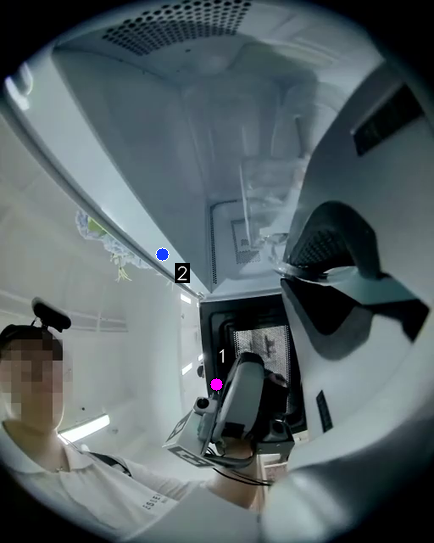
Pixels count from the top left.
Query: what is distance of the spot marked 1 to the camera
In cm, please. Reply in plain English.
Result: Depth: 20.6 centimetres.
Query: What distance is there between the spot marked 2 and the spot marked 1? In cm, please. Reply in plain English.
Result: It's about 26.1 centimetres.
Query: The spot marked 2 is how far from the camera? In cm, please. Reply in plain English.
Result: I'd say 10.5 centimetres.
